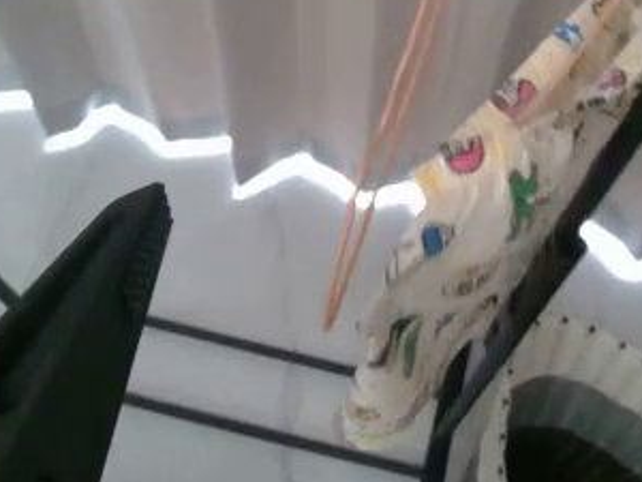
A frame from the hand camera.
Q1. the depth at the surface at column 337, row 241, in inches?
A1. Its depth is about 53.2 inches.

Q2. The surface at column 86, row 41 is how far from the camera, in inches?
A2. It's about 50.7 inches away.

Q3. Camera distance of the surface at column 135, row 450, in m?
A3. Looks like 1.180 metres.

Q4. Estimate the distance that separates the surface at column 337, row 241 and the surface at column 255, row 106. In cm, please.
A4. Roughly 29.9 centimetres.

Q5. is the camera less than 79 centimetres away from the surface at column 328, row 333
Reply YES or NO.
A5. NO

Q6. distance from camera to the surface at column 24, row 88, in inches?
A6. Estimated at 53.8 inches.

